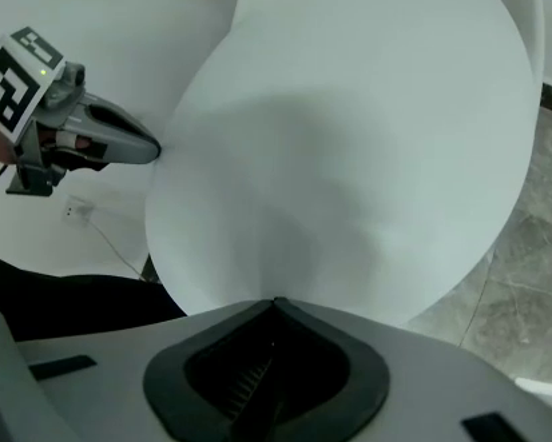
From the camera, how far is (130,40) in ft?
1.264

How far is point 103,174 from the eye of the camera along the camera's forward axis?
50.3 centimetres

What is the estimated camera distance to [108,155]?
0.505ft

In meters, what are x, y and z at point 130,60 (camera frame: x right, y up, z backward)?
(-0.449, 0.473, -0.418)

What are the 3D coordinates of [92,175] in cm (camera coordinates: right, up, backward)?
(-55.7, 12.2, -47.8)

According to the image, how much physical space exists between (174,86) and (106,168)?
0.362 meters

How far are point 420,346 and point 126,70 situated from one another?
2.605 ft

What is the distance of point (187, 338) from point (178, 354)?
1.2 cm

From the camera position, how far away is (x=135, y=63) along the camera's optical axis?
0.434m

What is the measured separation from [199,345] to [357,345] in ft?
0.179

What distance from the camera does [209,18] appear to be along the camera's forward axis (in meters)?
0.521

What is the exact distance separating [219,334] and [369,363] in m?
0.053

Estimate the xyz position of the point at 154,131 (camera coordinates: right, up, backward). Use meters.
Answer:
(-0.416, 0.295, -0.582)

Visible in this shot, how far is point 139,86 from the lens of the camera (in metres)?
0.479

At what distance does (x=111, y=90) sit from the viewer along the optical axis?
0.421 m

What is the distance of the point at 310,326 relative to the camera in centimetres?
8.2

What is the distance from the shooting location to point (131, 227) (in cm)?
64.0
